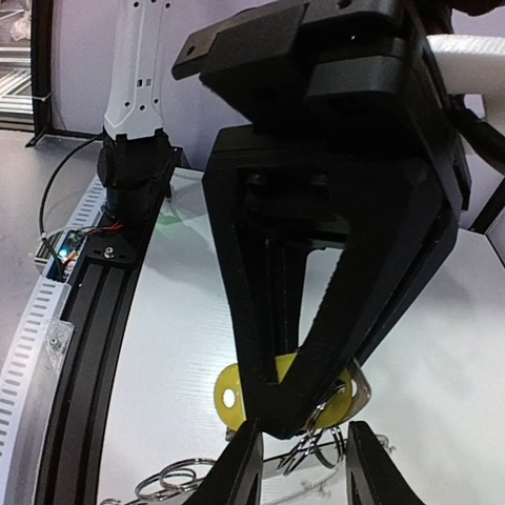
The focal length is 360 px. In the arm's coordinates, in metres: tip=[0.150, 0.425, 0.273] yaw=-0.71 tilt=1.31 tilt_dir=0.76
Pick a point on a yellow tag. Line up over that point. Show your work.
Yellow tag: pixel (226, 388)
Where the gripper would land: (306, 435)
Error right in the image ~ -0.024 m
Error up in the image ~ 0.015 m
Image right, in the arm's axes = (cos(yaw), sin(yaw)) = (cos(-0.71), sin(-0.71)) = (0.758, -0.652)
Image up, in the arm's axes = (-sin(yaw), cos(yaw)) = (0.652, 0.758)
Move = error right * image right + error up * image up = -0.024 * (0.758, -0.652) + 0.015 * (0.652, 0.758) = (-0.008, 0.027) m
Target = tip + move = (0.150, 0.425) + (-0.008, 0.027) = (0.142, 0.452) m
Distance to move = sqrt((-0.008)**2 + 0.027**2) = 0.028 m
Lined up to begin with (within 0.02 m)? 0.028 >= 0.02, so no
